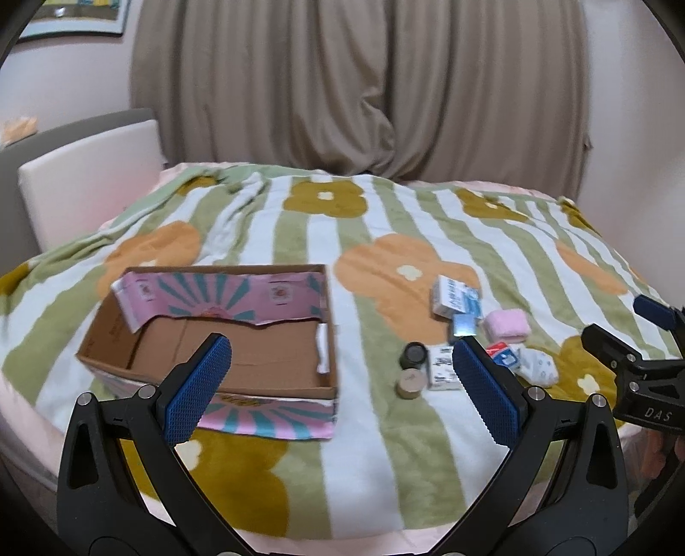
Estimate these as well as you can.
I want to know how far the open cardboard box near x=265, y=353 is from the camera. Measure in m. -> 0.329m.
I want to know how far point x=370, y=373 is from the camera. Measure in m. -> 0.323m.
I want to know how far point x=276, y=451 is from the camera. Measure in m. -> 0.217m.
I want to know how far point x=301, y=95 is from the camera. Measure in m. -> 0.842m.
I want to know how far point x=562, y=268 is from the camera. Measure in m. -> 0.457m.
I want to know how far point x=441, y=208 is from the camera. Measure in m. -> 0.793m.
